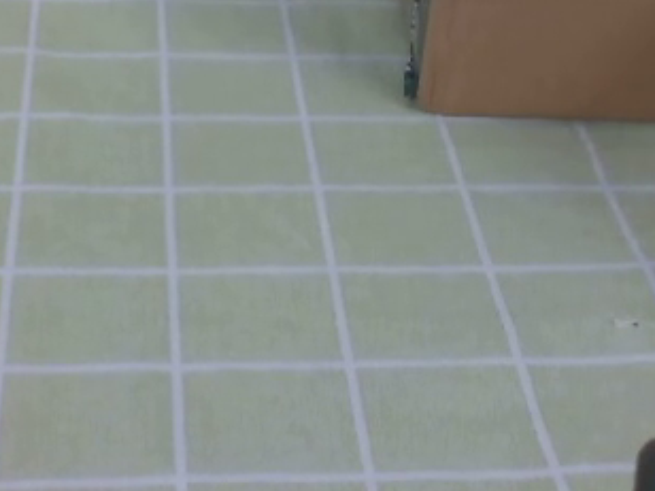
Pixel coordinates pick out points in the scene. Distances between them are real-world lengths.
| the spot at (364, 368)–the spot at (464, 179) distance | 95 millimetres |
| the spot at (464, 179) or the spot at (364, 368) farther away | The spot at (464, 179) |
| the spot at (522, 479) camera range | 340 millimetres |
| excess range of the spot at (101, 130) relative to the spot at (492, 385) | 71 millimetres |
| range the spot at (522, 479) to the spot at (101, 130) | 188 millimetres |
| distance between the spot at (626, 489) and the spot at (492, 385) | 46 millimetres |
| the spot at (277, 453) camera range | 339 millimetres |
